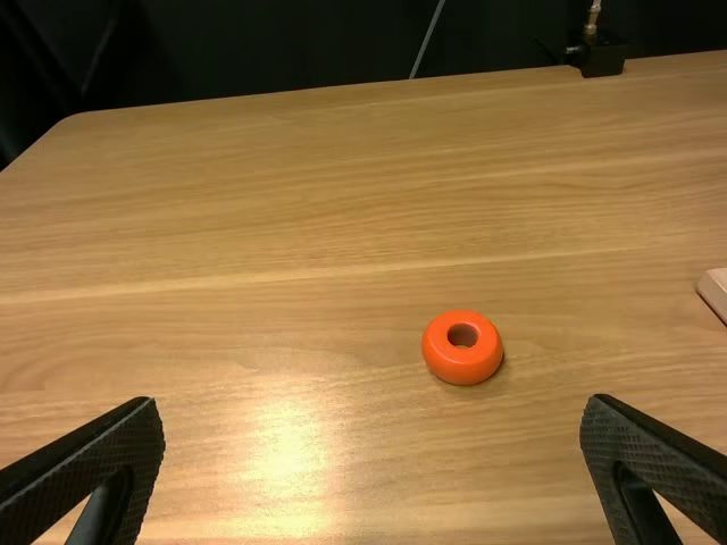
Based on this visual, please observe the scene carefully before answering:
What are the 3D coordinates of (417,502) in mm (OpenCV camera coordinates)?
(22, 104, 197)

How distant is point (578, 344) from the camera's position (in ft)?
0.823

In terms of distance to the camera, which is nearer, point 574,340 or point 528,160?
point 574,340

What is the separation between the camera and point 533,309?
0.273 meters

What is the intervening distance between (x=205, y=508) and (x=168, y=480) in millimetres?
25

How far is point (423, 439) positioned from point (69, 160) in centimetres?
48.7

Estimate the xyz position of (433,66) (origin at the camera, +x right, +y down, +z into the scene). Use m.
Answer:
(0.094, -0.289, 0.627)

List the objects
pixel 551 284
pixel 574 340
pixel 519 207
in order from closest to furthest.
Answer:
pixel 574 340, pixel 551 284, pixel 519 207

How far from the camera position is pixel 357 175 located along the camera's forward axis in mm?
406

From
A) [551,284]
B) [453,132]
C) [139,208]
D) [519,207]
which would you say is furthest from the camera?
[453,132]

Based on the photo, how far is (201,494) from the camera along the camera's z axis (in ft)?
0.682

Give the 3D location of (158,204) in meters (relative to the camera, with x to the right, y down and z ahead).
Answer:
(-0.189, -0.059, 0.400)

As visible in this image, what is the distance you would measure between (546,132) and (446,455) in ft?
1.139

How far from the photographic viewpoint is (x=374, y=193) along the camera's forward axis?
1.251 feet

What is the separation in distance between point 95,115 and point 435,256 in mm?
517

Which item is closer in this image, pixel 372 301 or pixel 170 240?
pixel 372 301

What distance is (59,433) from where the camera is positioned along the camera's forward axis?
0.238 m

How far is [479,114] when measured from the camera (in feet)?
1.564

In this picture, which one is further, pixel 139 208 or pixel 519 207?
pixel 139 208

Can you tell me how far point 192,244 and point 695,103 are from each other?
1.676 ft

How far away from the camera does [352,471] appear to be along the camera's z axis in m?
0.210

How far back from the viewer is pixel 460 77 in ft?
1.819

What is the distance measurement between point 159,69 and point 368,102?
0.311 m
